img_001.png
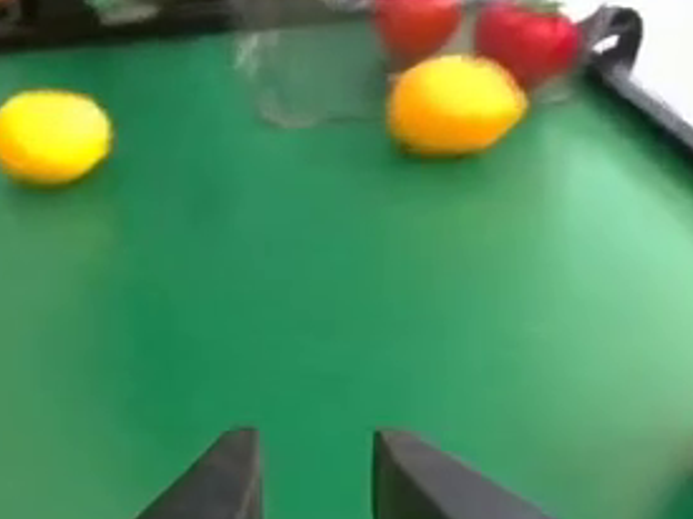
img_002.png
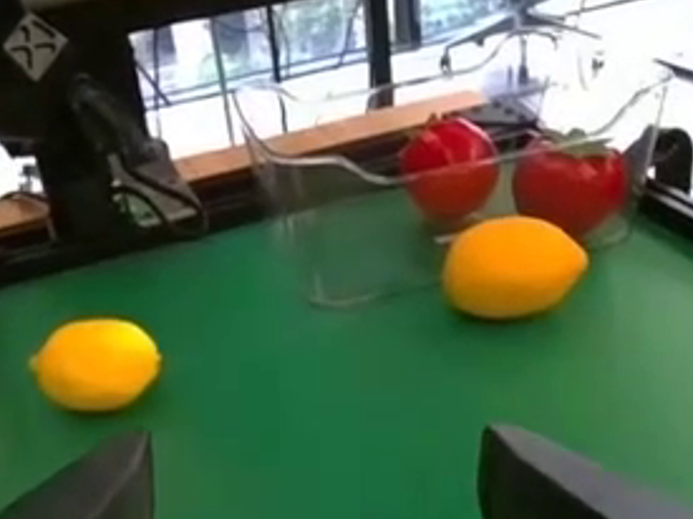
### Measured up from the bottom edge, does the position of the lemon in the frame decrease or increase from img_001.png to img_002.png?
decrease

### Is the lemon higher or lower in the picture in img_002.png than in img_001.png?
lower

